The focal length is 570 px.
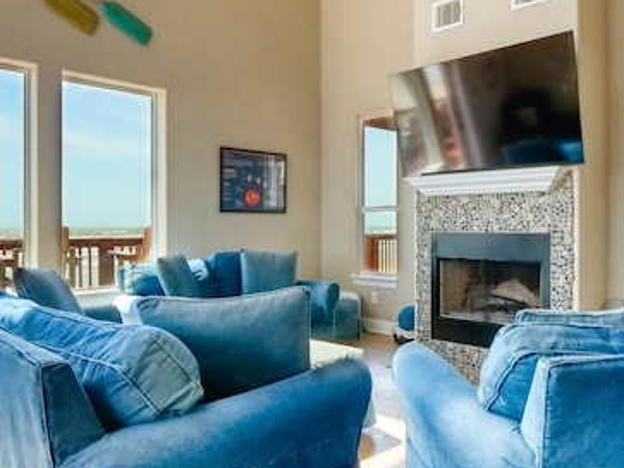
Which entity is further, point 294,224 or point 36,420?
point 294,224

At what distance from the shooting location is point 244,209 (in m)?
5.78

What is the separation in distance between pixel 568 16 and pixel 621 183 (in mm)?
1289

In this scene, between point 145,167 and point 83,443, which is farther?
point 145,167

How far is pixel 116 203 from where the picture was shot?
5.05m

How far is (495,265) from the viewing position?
4.40m

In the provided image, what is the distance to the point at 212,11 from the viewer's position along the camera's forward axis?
5.53m

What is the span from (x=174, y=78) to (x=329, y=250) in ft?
7.99

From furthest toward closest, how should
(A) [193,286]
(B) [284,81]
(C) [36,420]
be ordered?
(B) [284,81]
(A) [193,286]
(C) [36,420]

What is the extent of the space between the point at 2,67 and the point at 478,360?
425cm

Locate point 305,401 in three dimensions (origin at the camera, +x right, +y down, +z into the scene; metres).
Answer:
(-0.02, 0.52, 1.76)

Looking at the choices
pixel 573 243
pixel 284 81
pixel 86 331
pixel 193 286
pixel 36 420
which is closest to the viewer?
pixel 36 420

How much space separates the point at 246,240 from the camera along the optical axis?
5816mm

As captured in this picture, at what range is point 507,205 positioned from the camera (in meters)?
4.19

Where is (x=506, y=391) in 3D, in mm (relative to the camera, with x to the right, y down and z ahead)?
(517, 417, 1464)

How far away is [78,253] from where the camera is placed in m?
4.80

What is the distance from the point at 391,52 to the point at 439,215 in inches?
78.6

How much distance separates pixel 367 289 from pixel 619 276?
8.45 ft

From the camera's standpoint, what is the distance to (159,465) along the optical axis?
1.44m

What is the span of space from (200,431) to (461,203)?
3.39 metres

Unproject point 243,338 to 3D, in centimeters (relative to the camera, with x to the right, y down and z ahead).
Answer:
(-21, 32, 179)

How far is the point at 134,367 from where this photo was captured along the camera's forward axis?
152 centimetres

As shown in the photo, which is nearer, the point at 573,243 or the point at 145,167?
the point at 573,243
